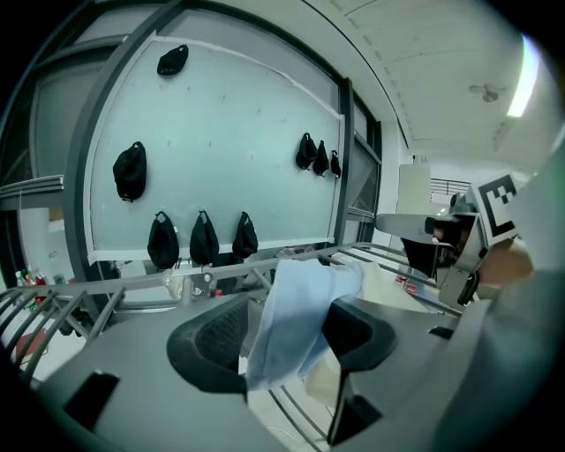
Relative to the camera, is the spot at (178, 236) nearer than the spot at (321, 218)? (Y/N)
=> Y.
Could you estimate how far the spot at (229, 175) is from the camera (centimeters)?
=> 62.2
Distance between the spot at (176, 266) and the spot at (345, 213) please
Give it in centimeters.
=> 125.1
